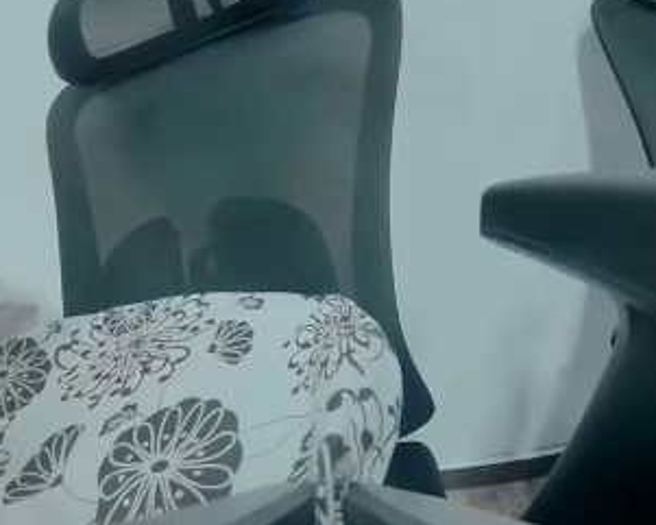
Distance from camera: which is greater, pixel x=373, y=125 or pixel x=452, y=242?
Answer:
Pixel x=452, y=242.
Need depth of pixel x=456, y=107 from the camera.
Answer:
46.5 cm.
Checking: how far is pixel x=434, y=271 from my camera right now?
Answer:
55.8 cm.
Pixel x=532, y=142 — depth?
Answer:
47.0 cm.
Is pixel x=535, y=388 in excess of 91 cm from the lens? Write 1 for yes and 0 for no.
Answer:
0
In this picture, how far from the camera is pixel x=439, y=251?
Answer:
54.7 cm.
